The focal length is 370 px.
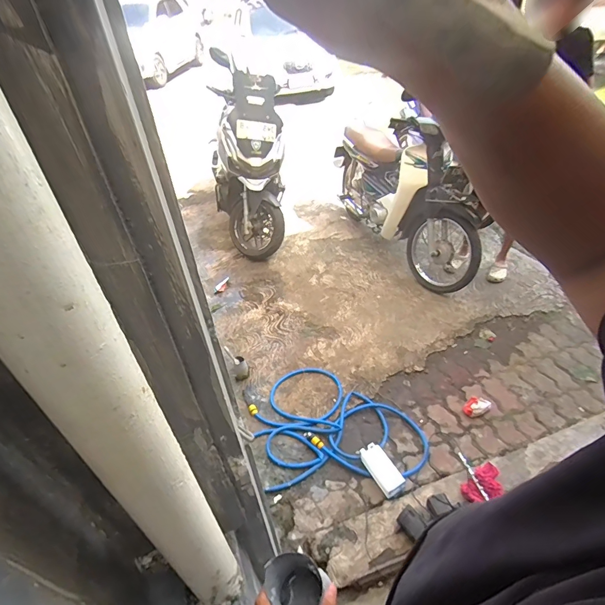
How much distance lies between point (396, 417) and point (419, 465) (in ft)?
0.83

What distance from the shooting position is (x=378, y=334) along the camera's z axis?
7.318 ft

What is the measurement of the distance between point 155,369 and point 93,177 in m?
0.21

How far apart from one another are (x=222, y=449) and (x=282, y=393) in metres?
1.45

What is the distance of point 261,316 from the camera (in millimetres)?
2459

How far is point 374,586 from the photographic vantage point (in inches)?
51.64

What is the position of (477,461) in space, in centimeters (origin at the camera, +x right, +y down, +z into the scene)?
(75.0, 68.1, 160.1)

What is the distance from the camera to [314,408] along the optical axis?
190.2 centimetres

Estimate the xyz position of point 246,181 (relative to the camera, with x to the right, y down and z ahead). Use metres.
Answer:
(-0.404, -0.878, 2.702)

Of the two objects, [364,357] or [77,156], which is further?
[364,357]

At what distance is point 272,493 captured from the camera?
1.58 meters

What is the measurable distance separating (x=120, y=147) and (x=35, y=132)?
0.05 metres

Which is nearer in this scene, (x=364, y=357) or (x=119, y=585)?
(x=119, y=585)

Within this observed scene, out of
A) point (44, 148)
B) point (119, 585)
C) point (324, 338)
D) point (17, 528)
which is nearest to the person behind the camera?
point (44, 148)

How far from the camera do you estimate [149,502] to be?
15.36 inches

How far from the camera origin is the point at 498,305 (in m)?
2.41

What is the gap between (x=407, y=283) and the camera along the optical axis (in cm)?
264.9

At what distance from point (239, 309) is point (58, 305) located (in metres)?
2.30

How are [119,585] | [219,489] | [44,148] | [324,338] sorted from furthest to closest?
[324,338] > [219,489] > [119,585] > [44,148]

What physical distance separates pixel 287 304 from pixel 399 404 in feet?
3.31

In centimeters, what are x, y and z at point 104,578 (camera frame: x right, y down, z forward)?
(-25.1, 35.0, 47.4)

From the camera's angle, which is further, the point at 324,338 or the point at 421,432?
the point at 324,338

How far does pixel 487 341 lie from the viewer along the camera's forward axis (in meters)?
2.15
